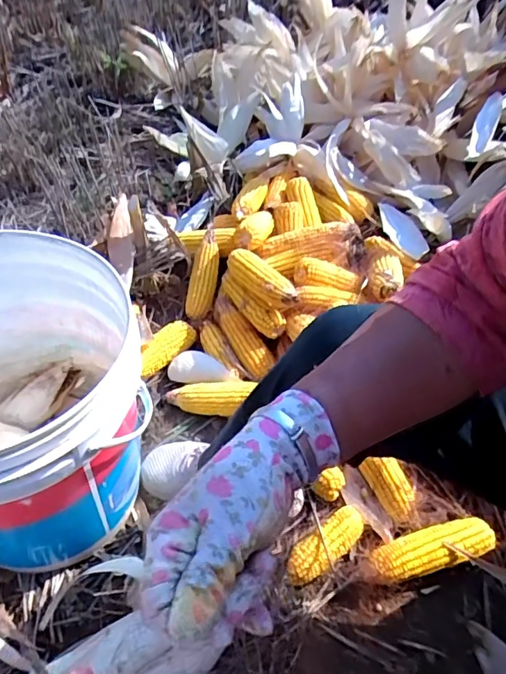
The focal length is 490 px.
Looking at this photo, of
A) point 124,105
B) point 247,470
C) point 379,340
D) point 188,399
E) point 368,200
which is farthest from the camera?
point 124,105

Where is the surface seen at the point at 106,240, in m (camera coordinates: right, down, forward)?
(-0.281, -0.185, 0.941)

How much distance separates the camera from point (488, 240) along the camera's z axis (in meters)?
0.33

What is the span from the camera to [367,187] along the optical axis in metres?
1.15

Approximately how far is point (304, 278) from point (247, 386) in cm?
22.5

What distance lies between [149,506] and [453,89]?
42.01 inches

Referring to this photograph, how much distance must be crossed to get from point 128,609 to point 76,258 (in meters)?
0.47

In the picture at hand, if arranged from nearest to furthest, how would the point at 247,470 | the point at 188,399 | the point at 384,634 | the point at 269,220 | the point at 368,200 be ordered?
the point at 247,470 < the point at 384,634 < the point at 188,399 < the point at 269,220 < the point at 368,200

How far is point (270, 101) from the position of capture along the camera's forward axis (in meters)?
1.22

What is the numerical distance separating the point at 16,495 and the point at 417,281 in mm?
412

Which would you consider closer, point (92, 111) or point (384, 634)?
point (384, 634)

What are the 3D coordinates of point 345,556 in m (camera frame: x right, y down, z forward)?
(0.131, 0.310, 0.692)

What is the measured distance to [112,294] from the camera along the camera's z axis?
596 millimetres

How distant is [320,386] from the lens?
0.32 metres

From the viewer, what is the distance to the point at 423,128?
1080 millimetres

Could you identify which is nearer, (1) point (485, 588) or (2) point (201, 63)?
(1) point (485, 588)

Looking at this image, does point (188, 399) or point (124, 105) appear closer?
point (188, 399)

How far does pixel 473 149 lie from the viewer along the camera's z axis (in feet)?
3.41

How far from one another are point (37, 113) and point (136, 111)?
0.26 metres

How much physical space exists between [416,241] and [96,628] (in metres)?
0.90

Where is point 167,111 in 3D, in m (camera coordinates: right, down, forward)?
(-0.242, -0.642, 1.397)

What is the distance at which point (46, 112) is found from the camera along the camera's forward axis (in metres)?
1.31

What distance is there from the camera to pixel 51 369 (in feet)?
2.52
